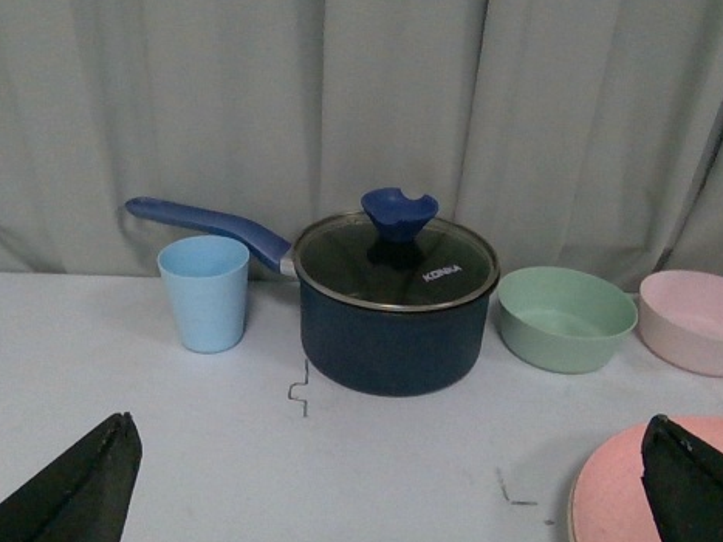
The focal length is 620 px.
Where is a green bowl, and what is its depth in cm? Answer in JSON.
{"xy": [567, 319], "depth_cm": 59.2}
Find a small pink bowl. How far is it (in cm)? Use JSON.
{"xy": [695, 338], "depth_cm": 51.4}
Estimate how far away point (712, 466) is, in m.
0.085
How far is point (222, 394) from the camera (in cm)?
50.2
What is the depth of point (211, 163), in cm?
55.7
